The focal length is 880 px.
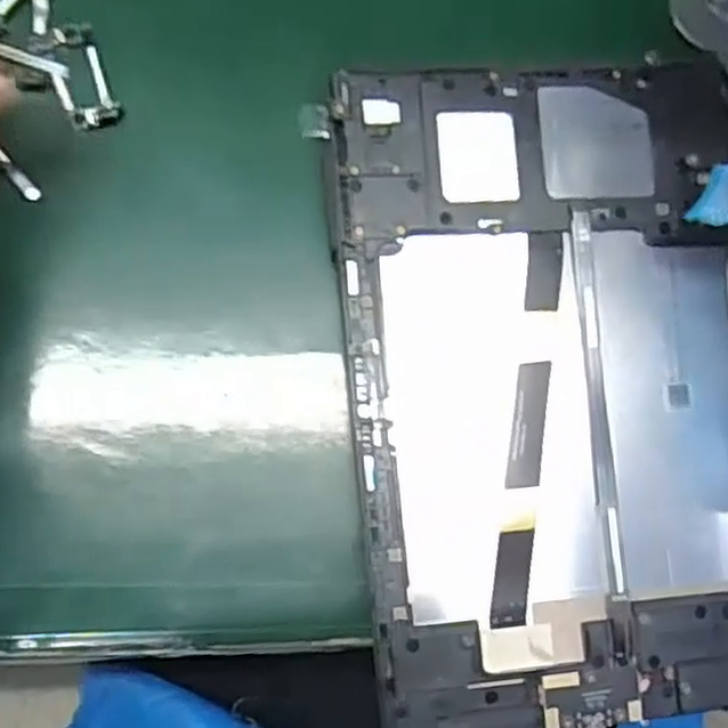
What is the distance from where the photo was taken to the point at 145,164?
353 mm

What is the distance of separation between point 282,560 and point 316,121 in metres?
0.160

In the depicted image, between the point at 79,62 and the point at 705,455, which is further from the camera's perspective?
the point at 79,62

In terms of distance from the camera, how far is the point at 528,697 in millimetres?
298

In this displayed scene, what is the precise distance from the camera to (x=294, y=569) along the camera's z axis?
329 mm

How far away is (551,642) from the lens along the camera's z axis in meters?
0.302

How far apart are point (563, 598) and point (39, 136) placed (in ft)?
0.823

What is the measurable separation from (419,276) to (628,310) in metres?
0.078

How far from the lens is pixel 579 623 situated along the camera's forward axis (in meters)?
0.302

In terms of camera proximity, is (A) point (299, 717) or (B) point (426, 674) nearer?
(B) point (426, 674)

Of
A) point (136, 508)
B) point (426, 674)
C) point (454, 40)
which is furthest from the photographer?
point (454, 40)

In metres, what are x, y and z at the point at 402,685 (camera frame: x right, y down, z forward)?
(0.013, 0.113, 0.295)

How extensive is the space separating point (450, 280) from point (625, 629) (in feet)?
0.467

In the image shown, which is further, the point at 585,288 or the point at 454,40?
the point at 454,40

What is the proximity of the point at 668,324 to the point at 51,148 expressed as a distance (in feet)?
0.762

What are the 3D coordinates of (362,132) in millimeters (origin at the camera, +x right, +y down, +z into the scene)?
(1, -79, 329)

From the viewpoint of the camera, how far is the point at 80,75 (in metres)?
0.351

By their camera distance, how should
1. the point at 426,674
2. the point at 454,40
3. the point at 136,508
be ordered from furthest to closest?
1. the point at 454,40
2. the point at 136,508
3. the point at 426,674

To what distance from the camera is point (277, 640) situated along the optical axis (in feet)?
1.072

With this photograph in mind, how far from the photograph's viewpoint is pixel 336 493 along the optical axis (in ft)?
1.092

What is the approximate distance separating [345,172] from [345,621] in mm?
163

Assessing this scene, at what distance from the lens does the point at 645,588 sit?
0.995ft

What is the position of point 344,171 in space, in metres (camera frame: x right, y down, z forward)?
(-0.006, -0.065, 0.325)
